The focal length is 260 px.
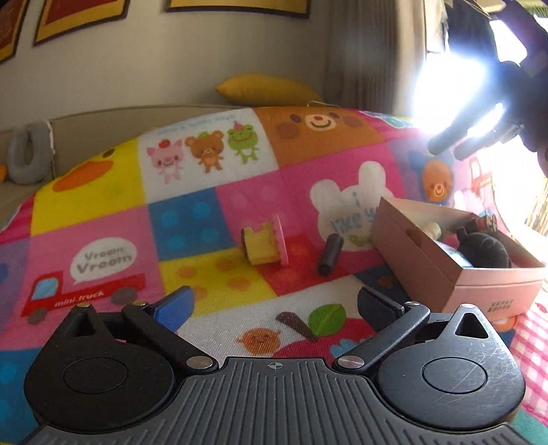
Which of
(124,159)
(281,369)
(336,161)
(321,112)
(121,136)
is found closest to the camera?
(281,369)

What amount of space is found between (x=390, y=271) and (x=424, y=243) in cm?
7.4

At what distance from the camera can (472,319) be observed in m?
0.071

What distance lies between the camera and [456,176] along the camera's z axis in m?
0.412

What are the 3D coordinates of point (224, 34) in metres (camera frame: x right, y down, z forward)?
(-0.229, -0.878, 0.921)

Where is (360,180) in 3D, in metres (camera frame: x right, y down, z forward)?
(0.131, -0.070, 0.374)

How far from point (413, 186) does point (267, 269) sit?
0.294 m

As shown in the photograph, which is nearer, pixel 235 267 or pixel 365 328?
pixel 365 328

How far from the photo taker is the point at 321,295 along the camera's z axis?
23.9 centimetres

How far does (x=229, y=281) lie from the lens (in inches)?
9.72

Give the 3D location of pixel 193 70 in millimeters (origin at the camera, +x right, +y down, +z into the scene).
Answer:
(-365, -699, 956)

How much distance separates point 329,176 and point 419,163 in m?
0.181

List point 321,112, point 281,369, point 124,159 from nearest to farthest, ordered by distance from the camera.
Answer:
point 281,369, point 124,159, point 321,112

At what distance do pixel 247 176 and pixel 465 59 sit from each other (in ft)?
6.502

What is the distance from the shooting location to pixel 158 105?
838mm

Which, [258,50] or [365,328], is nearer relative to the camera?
[365,328]

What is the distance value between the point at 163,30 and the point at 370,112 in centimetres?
106.1

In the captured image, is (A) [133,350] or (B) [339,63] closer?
(A) [133,350]

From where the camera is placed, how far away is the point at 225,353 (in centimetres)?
16.5

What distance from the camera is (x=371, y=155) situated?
38.0 cm

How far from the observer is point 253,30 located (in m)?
0.935

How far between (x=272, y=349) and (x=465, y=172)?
515mm

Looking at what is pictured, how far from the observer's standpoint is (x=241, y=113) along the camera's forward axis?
0.389m
